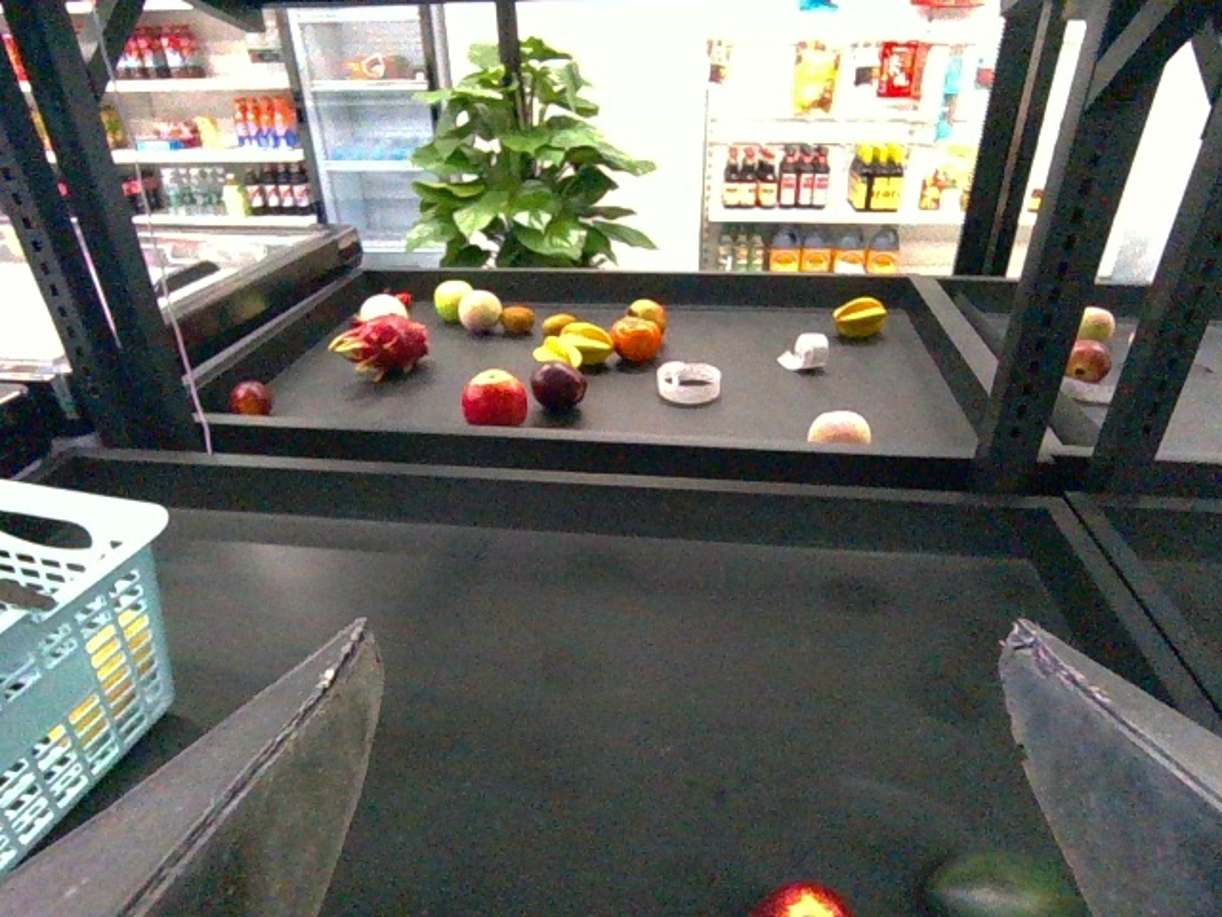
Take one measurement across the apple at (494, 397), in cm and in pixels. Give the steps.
True size ≈ 8.9 cm
Edges: (463, 397), (526, 397)
Size in the image = 526 - 463 = 63 px
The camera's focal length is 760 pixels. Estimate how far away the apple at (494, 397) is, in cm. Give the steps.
Distance from the camera = focal length * true size / size in the image = 760 * 8.9 / 63 = 107.4 cm
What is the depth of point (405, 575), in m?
0.826
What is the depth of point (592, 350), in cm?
128.2
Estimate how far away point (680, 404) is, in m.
1.168
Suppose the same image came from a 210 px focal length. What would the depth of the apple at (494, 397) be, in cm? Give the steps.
Distance from the camera = focal length * true size / size in the image = 210 * 8.9 / 63 = 29.7 cm
